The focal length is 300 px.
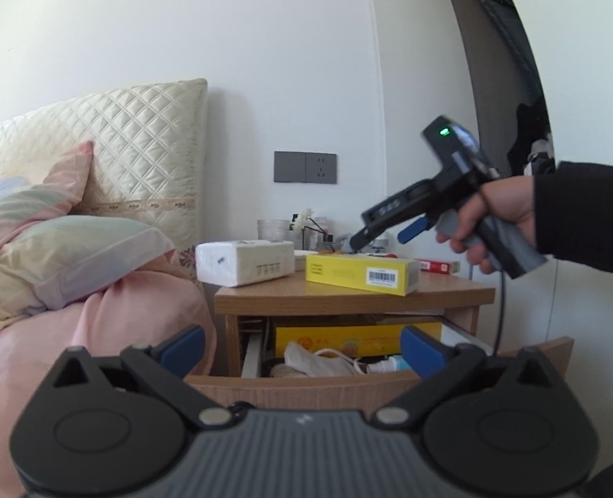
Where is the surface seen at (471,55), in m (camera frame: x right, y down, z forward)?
(0.593, -0.702, 0.801)

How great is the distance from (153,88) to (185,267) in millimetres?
467

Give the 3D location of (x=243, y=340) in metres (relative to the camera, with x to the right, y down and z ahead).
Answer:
(-0.088, 0.128, 0.403)

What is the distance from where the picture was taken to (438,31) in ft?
2.566

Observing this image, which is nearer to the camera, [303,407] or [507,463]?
[507,463]

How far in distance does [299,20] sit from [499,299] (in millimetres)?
1039

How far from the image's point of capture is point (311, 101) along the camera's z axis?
78.0 centimetres

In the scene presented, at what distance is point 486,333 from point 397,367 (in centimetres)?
58.8

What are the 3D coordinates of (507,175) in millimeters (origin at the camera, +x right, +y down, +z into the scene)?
(688, -256, 846)

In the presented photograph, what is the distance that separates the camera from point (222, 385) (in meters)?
0.191

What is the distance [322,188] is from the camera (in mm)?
804

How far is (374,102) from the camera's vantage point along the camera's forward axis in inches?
31.58

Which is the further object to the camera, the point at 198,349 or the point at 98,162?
the point at 98,162

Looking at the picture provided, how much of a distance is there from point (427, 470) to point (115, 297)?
1.346 feet

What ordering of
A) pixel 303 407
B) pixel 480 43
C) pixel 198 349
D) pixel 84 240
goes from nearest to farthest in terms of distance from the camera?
pixel 198 349 < pixel 303 407 < pixel 84 240 < pixel 480 43

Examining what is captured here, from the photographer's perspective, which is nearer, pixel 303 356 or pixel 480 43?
pixel 303 356

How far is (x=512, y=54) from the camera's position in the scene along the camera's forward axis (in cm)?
81.8

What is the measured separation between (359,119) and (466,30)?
0.646m

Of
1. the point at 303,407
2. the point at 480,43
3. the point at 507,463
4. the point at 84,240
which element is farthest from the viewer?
the point at 480,43

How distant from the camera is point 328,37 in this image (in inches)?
30.16

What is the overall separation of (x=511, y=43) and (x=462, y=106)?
1.652ft

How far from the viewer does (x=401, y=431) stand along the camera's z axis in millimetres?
54

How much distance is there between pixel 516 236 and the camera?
233mm
